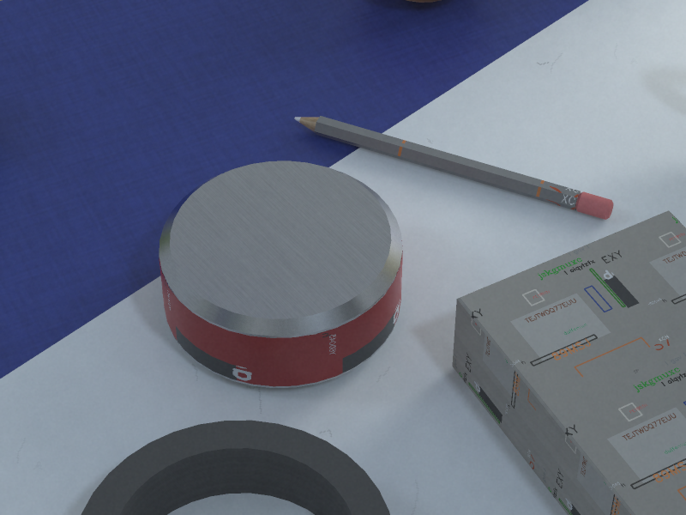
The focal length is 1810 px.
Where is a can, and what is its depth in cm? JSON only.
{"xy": [281, 274], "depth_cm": 61.5}
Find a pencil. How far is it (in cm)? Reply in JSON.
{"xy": [460, 166], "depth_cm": 69.4}
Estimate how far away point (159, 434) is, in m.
0.612
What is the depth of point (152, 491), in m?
0.574
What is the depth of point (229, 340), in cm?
60.7
